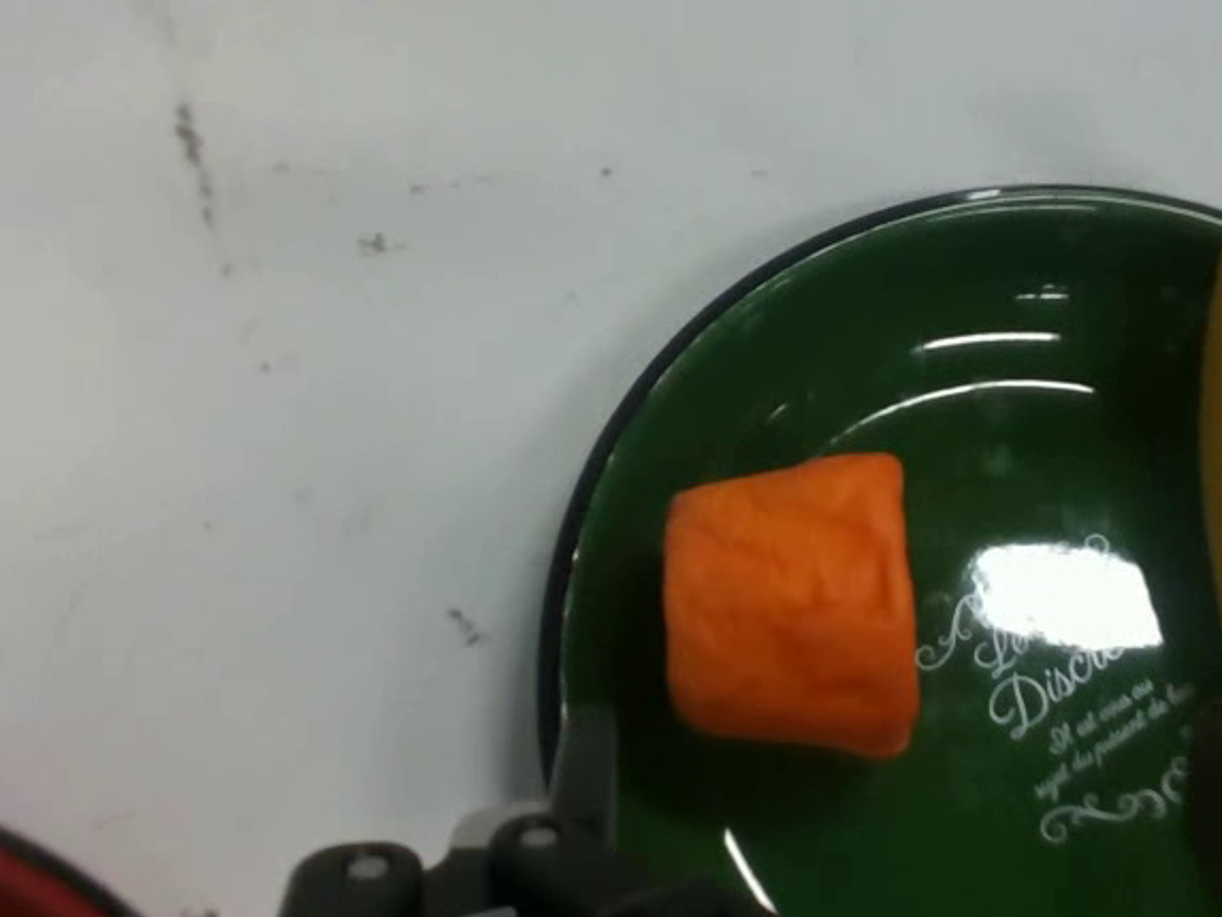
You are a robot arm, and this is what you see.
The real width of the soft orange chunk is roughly 4.7 centimeters.
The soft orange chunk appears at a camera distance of 23.9 centimeters.
